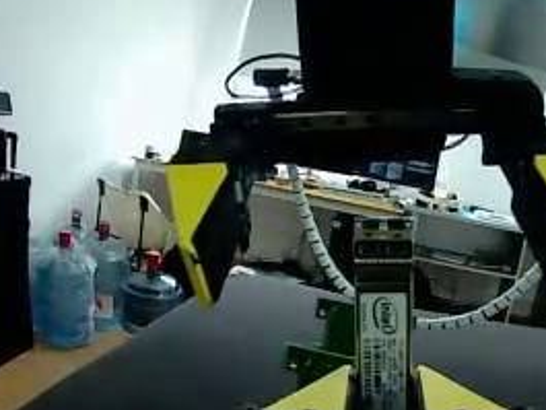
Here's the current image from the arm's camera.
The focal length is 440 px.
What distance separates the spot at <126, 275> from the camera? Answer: Roughly 76.3 in
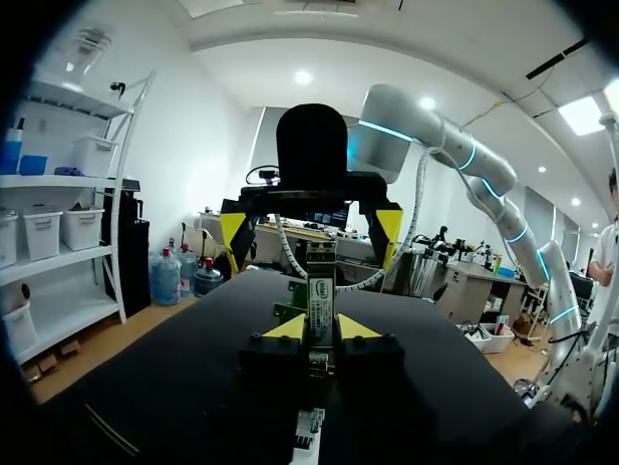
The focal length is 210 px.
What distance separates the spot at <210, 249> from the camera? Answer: Roughly 77.5 in
